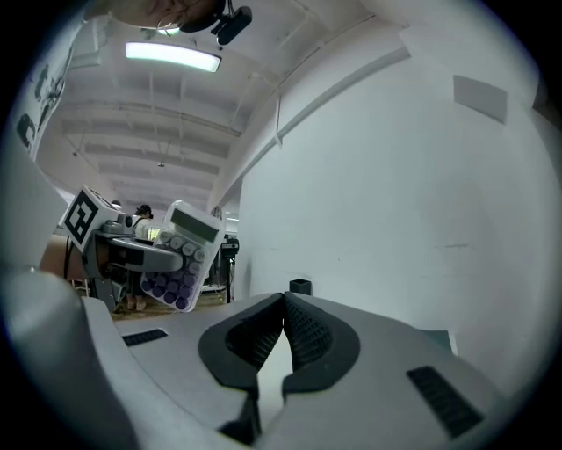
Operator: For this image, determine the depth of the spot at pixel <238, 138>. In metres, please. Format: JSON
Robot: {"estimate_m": 2.804}
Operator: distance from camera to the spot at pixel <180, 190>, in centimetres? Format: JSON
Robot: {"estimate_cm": 497.2}
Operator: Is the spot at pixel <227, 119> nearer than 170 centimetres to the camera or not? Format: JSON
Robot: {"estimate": false}
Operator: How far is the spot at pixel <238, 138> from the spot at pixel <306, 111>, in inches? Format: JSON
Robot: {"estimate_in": 98.6}
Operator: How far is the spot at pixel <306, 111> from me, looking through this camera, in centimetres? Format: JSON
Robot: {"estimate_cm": 94.4}
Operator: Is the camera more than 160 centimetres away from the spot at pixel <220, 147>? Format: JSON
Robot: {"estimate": true}
